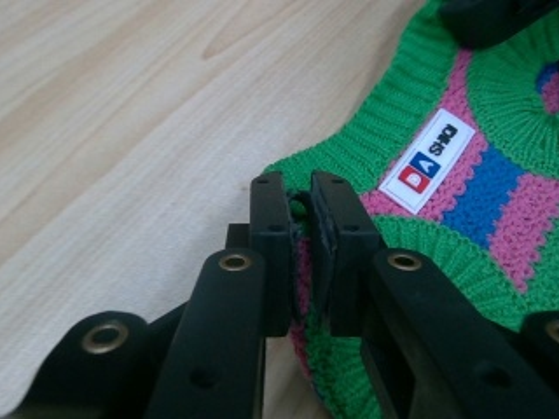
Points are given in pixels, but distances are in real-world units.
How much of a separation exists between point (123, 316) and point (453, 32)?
133 mm

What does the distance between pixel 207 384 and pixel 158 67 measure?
135 millimetres

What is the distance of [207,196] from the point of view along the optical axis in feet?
0.42

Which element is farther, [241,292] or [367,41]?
[367,41]

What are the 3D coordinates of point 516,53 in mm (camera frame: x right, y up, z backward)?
(85, 56, -137)

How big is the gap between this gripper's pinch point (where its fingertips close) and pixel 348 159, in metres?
0.02

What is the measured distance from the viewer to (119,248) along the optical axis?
0.12 m

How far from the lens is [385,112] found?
0.13 metres

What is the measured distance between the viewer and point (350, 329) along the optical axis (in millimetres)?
82

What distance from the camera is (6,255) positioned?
119mm

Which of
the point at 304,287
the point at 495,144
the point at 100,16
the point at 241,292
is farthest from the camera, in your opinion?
the point at 100,16

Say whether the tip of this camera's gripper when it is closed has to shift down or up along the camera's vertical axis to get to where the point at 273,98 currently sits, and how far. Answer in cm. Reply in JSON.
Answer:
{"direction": "up", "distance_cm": 4.5}

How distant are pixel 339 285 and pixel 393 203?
0.04 meters

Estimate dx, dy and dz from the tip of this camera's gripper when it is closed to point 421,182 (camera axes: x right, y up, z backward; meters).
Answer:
(0.035, 0.010, -0.002)

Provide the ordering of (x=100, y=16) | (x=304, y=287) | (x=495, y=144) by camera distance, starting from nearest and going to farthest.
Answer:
(x=304, y=287)
(x=495, y=144)
(x=100, y=16)

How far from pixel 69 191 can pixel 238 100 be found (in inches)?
2.72

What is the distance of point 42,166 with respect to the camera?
131 millimetres

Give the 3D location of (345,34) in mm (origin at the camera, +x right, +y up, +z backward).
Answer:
(28, 74, -161)

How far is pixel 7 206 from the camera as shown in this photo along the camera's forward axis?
0.12m

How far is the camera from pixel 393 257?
74mm

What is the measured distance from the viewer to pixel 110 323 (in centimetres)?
6.0

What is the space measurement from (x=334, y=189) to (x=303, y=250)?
19 millimetres

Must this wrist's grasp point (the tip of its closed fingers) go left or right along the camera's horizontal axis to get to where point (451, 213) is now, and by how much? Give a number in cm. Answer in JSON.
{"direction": "right", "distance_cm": 4.2}

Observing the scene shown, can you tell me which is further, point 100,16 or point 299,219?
point 100,16

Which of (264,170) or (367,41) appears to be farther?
(367,41)

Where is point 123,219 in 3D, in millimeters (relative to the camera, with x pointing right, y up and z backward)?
(-52, -3, -125)

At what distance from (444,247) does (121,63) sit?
137 millimetres
